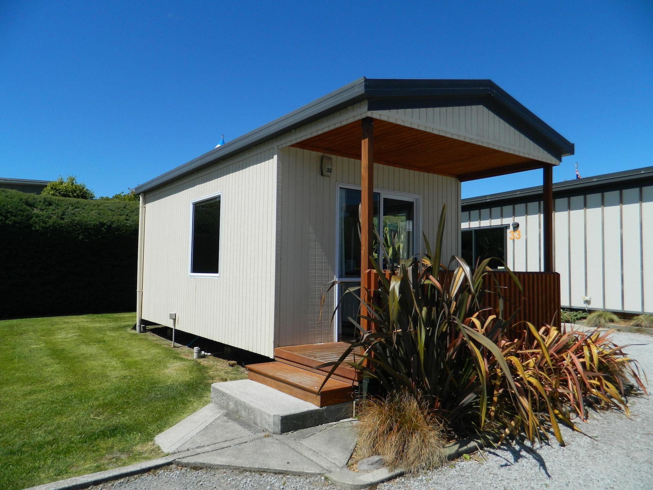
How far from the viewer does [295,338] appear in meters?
5.14

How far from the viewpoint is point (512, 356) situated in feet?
11.2

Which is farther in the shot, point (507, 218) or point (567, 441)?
point (507, 218)

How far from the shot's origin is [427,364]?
3.28 m

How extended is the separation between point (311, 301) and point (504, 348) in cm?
220

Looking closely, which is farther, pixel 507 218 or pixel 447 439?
pixel 507 218

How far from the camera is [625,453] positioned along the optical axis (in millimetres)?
3092

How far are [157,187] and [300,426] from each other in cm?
610

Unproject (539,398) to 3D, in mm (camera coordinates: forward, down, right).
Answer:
(3891, 1288, 1789)

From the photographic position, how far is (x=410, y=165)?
6234 millimetres

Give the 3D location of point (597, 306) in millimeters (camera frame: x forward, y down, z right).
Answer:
(9094, 1213, 5308)

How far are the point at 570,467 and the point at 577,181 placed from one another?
24.8ft

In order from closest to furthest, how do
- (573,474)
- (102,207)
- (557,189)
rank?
(573,474)
(557,189)
(102,207)

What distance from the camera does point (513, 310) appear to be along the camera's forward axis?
4.74 m

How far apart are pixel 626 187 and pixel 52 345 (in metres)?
10.2

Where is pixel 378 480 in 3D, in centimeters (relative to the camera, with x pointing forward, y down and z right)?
(269, 136, 30)

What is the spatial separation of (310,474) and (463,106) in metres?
3.70

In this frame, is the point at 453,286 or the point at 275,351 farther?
the point at 275,351

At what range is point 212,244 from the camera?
645cm

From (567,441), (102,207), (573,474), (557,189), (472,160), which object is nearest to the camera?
(573,474)

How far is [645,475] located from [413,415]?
4.57 feet

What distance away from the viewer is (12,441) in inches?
133

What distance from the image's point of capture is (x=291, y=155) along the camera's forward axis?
5.18 m
